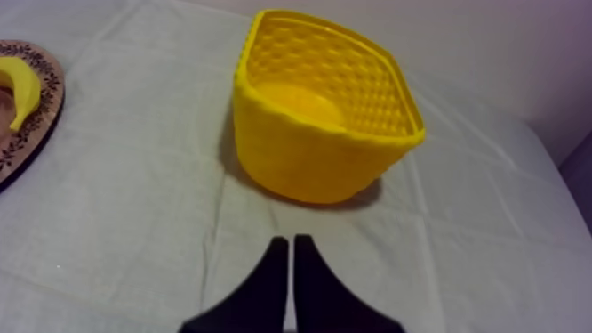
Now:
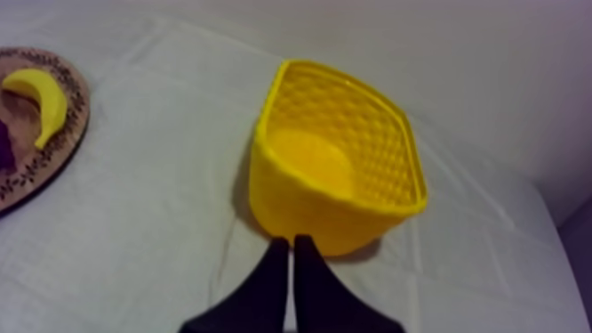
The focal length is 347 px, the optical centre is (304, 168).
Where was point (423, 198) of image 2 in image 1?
[420, 130]
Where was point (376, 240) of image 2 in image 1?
[376, 183]
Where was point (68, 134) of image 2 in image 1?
[43, 114]
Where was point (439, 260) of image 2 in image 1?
[444, 201]
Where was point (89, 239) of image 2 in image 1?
[73, 214]
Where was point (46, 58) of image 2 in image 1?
[17, 47]
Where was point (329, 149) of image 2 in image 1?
[316, 99]
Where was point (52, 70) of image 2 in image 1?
[23, 57]
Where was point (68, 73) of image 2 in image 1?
[41, 57]
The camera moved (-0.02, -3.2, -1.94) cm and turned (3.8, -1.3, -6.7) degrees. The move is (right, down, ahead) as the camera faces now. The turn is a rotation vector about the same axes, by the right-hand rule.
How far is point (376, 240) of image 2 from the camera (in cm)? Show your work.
Match in image 1: (376, 183)
Lens distortion: small
With the camera's turn undone = (376, 183) rotated by (-3.8, 1.3, 6.7) degrees = (381, 215)
Disparity in y = 215 − 240 = -25 px
Pixels from centre = 215 − 168 = 47 px
Depth = (focal length × move down − pixels from centre × move ahead) / disparity = (347 × (-3.2) − 47 × (-1.94)) / (-25) = (-1110.4 − (-91.18)) / (-25) = -1019.22 / (-25) = 40.8 cm
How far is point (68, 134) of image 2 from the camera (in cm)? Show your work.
Match in image 1: (43, 114)
Lens distortion: too large to triangulate
Depth ≈ 31.6 cm
